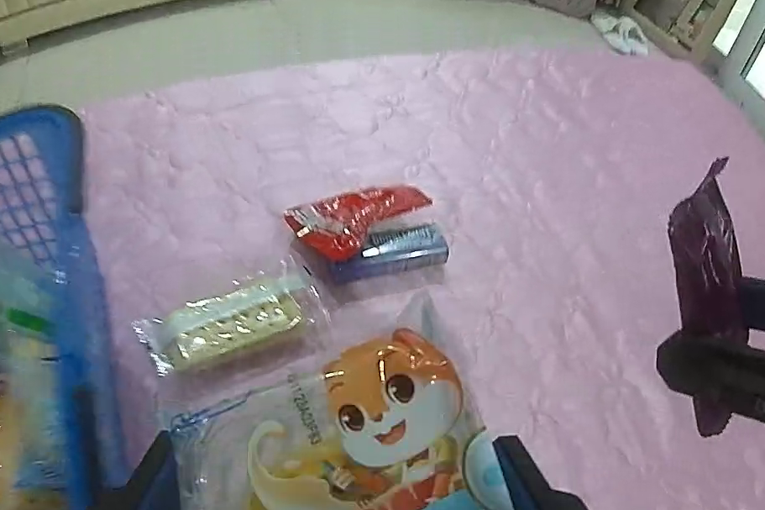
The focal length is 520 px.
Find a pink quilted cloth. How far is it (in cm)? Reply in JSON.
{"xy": [553, 162], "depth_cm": 41.3}
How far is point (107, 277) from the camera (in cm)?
32.4
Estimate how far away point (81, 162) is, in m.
0.214
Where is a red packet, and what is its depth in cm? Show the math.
Position in the image: (334, 227)
Edges: (298, 239), (431, 202)
Apparent size = sqrt((431 - 298)^2 + (239 - 202)^2) = 138 px
True size: about 9.0 cm
Distance from the camera = focal length * true size / apparent size = 520 * 9.0 / 138 = 33.9 cm
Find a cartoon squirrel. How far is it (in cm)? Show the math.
Position in the image: (395, 393)
Edges: (253, 491), (463, 391)
Apparent size = sqrt((463 - 253)^2 + (491 - 391)^2) = 233 px
True size: about 4.6 cm
Distance from the camera = focal length * true size / apparent size = 520 * 4.6 / 233 = 10.3 cm
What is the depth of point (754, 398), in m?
0.092
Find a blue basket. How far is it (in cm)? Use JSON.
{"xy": [2, 177], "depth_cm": 24.8}
